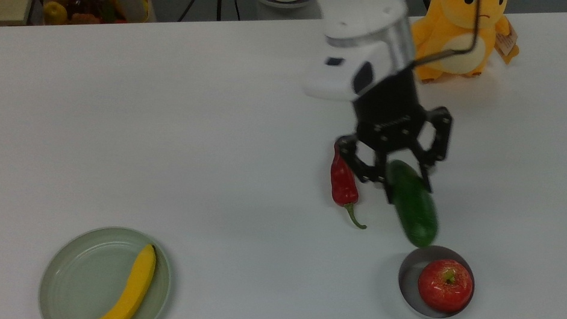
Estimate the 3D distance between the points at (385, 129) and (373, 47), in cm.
11.9
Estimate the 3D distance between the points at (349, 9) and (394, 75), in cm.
9.0
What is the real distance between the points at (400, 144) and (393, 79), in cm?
9.1
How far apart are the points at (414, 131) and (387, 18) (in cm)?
14.6
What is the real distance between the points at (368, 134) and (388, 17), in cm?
14.1
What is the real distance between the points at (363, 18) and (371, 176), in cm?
20.3
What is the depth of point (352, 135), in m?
0.62
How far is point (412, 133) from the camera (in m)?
0.62
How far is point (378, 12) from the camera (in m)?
0.51
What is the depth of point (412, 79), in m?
0.58
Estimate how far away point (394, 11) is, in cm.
51.4
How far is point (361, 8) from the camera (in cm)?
50.3
